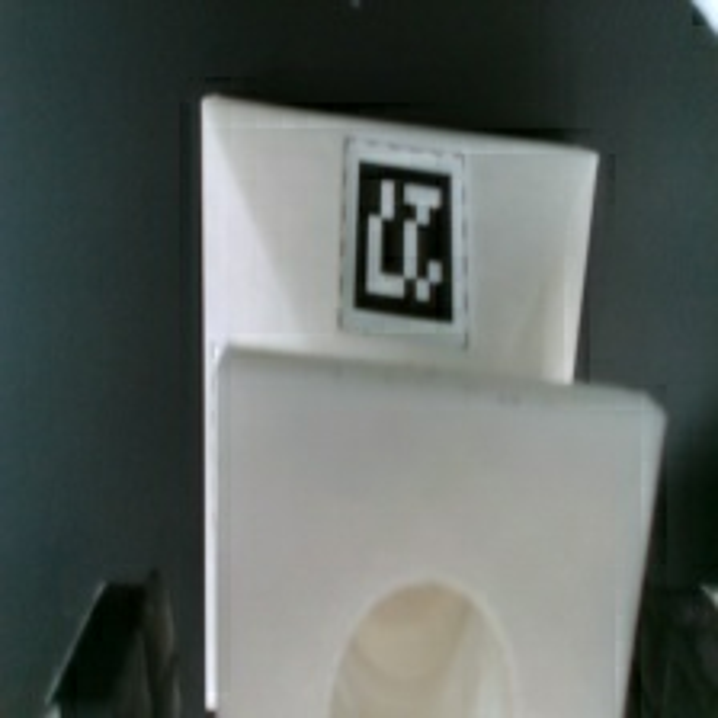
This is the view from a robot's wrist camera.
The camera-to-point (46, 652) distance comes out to 13.8 cm.
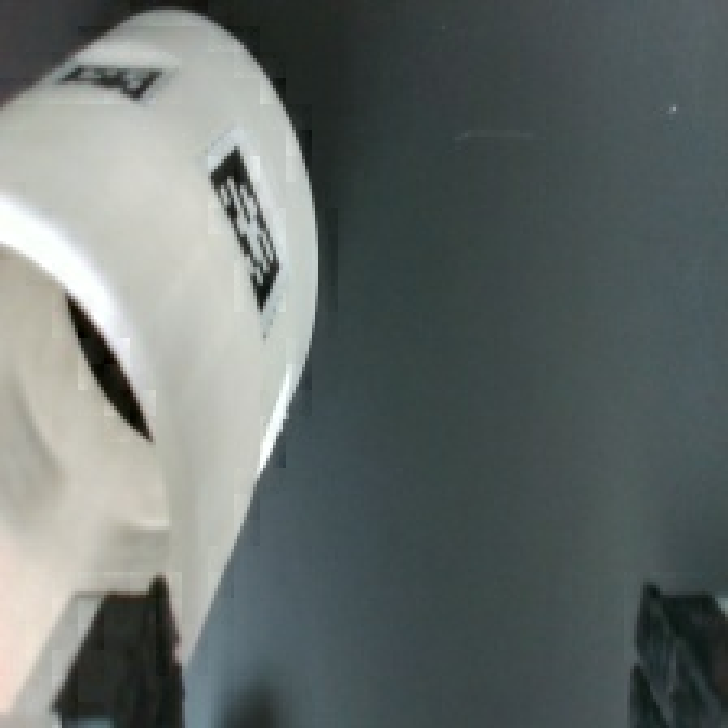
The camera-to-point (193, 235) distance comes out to 10.8 cm.
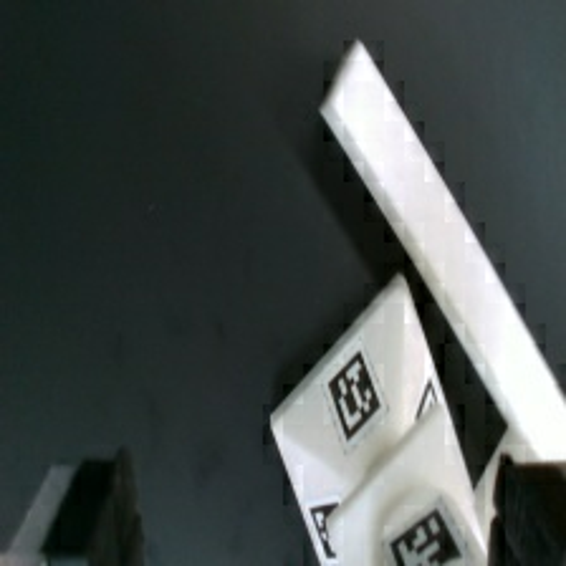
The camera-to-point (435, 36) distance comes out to 21.6 cm.
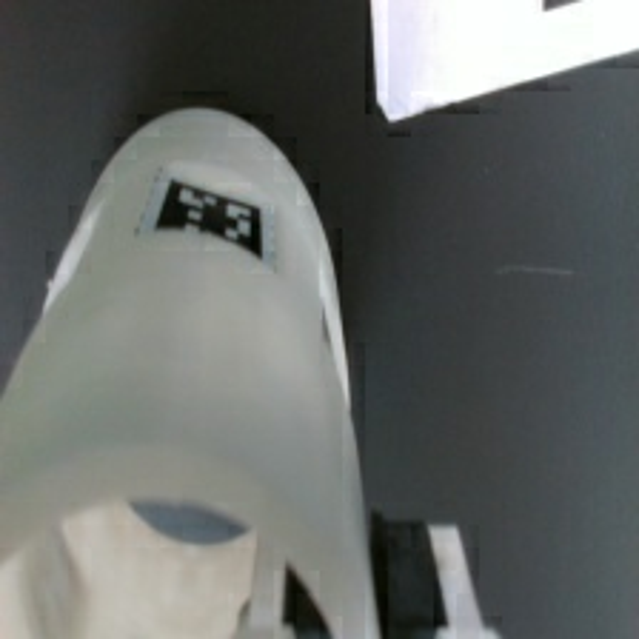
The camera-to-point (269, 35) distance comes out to 14.9 cm.
